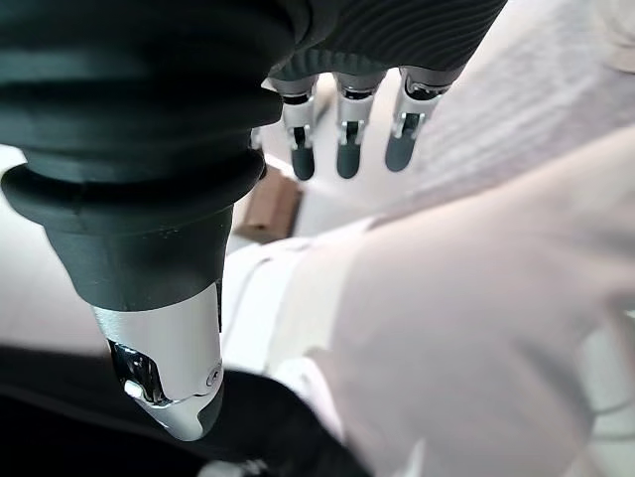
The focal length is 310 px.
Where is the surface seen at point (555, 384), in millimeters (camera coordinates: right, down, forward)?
(229, 119, 286)

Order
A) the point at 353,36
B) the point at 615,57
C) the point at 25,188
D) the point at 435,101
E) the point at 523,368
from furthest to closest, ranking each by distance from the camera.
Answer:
the point at 615,57 → the point at 523,368 → the point at 435,101 → the point at 353,36 → the point at 25,188

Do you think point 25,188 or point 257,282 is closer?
point 25,188

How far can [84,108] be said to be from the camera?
46 millimetres

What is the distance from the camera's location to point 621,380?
11.17 inches

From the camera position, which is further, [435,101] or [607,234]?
[607,234]

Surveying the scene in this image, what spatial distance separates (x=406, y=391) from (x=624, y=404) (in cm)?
19.3

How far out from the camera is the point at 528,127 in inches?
32.28

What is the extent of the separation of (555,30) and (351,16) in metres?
1.161

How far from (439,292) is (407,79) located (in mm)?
299

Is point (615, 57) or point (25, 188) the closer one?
point (25, 188)

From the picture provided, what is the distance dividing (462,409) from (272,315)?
18.33 inches

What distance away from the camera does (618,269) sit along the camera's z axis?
29.6cm

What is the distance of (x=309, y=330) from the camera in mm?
550

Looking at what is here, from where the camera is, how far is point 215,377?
108 mm

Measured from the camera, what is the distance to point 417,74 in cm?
10.7

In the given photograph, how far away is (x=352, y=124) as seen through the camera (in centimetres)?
15.9

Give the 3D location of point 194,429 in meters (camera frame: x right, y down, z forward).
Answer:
(-0.042, 0.067, 0.119)

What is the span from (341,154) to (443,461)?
0.315m

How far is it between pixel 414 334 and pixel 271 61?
36.9 centimetres

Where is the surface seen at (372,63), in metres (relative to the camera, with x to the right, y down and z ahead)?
(0.019, -0.055, 0.090)

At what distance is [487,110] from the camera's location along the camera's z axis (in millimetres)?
961

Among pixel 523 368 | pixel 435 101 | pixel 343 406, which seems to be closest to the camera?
pixel 435 101
